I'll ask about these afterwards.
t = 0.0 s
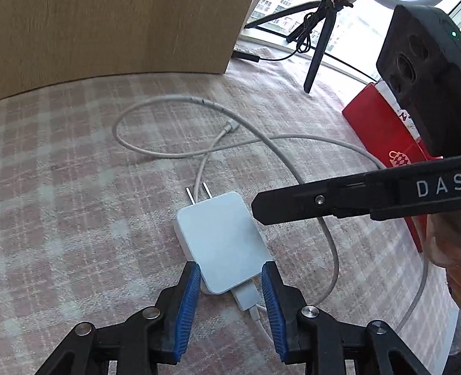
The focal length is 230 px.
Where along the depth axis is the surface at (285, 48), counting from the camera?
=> 43.9 centimeters
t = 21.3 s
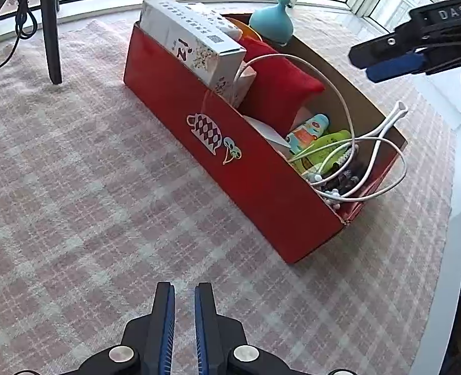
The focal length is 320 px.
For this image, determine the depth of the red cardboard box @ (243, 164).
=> 29.0 centimeters
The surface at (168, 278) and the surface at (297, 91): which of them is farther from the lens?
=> The surface at (297, 91)
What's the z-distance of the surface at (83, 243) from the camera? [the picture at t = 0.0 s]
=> 12.0 centimeters
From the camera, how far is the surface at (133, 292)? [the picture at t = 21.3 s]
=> 23.2 centimeters
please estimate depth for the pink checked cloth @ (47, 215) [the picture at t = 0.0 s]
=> 11.7 centimeters
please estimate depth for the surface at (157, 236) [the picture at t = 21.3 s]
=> 27.0 centimeters
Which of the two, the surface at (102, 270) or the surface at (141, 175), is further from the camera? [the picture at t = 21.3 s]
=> The surface at (141, 175)
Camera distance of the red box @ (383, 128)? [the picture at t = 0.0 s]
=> 32.7 centimeters
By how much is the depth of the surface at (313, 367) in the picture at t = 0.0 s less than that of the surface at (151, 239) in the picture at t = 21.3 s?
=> 21.9 centimeters
